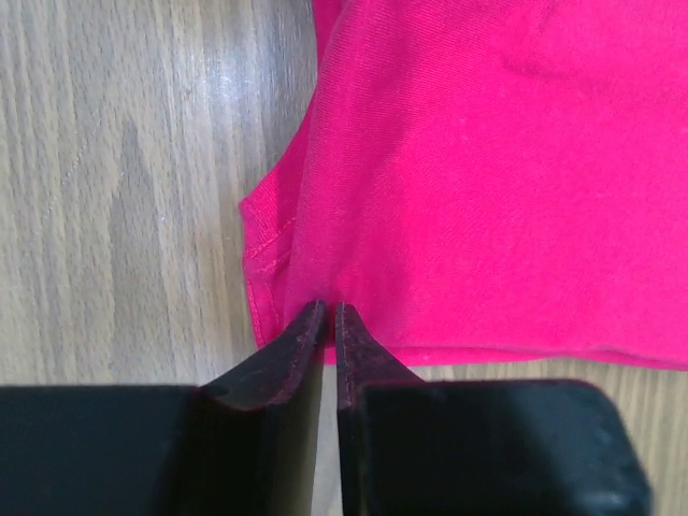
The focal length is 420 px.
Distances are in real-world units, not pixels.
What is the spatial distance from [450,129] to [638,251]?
0.096 m

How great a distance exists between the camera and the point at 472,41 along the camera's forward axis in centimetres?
14.4

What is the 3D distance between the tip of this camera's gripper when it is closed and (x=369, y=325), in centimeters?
1.8

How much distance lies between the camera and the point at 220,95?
153mm

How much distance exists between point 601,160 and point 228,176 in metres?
0.146

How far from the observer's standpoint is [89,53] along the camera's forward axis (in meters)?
0.143

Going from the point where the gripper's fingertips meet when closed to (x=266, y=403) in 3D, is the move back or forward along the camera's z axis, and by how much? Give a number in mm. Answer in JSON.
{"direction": "back", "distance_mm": 86}

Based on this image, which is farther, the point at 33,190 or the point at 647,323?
the point at 647,323

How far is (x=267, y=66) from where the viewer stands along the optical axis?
15.4 centimetres

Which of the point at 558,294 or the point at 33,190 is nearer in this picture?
the point at 33,190

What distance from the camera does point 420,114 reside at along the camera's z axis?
0.148 meters

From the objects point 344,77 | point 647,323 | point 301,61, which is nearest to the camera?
point 344,77

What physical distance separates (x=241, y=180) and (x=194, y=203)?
2.0 cm

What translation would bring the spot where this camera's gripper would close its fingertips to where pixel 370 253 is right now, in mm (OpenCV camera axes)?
(14, -20, 4)

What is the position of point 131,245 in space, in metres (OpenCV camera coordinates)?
(-0.081, -0.007, 0.157)

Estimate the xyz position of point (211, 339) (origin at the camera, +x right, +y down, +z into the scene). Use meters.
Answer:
(-0.055, 0.030, 0.169)

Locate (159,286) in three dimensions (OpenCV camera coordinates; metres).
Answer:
(-0.072, 0.009, 0.161)

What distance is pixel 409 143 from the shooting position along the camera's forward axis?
14.9 cm

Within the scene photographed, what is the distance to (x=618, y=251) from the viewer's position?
0.172 metres

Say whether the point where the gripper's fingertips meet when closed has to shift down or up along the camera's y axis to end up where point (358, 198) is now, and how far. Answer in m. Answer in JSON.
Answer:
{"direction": "up", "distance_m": 0.039}

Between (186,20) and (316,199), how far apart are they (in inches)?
3.12

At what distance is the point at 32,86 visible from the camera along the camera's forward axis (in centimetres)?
14.2

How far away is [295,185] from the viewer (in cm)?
15.5

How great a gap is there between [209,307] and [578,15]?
17.6cm

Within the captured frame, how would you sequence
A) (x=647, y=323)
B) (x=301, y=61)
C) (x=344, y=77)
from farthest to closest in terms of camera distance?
(x=647, y=323)
(x=301, y=61)
(x=344, y=77)

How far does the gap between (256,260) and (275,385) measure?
0.086 meters
